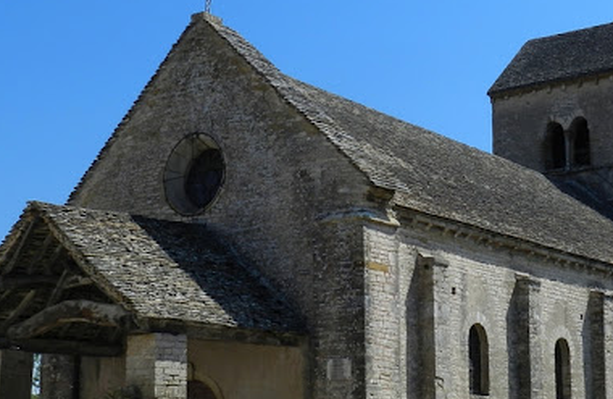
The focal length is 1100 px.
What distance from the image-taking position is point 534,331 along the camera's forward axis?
75.1 feet

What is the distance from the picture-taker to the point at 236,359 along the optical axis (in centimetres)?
2018

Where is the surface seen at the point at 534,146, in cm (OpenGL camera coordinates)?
(755, 177, -3616)

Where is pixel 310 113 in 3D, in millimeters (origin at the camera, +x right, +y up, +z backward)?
(79, 1591, -20632)

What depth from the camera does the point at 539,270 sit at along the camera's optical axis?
2384 centimetres

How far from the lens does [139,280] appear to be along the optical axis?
1780 cm

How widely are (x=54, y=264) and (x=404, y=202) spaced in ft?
20.8

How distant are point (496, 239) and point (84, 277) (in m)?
8.49

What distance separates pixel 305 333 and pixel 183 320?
9.78 feet

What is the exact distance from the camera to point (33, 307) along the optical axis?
20548 millimetres

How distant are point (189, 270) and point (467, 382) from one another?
19.8ft

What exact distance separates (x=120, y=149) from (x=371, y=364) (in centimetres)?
811

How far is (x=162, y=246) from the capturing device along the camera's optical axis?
64.5 feet

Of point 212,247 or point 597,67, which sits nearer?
point 212,247

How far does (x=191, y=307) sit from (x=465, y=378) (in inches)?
247

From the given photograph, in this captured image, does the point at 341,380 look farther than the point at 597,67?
No

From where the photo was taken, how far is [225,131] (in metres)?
21.8

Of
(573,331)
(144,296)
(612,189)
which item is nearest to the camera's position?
(144,296)

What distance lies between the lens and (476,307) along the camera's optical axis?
21.8m

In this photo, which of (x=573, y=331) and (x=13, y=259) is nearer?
(x=13, y=259)

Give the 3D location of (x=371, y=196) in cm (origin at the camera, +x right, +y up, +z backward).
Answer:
(115, 6, -1938)

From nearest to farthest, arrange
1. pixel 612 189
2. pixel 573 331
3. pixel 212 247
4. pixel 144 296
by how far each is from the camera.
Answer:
pixel 144 296
pixel 212 247
pixel 573 331
pixel 612 189

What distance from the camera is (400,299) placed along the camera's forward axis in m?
19.9
